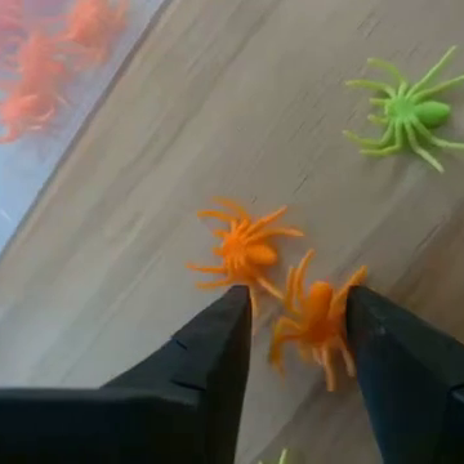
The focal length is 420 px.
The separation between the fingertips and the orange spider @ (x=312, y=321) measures 0.6 cm.
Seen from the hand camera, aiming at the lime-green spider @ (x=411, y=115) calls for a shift up.
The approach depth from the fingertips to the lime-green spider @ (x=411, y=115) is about 1.4 cm.
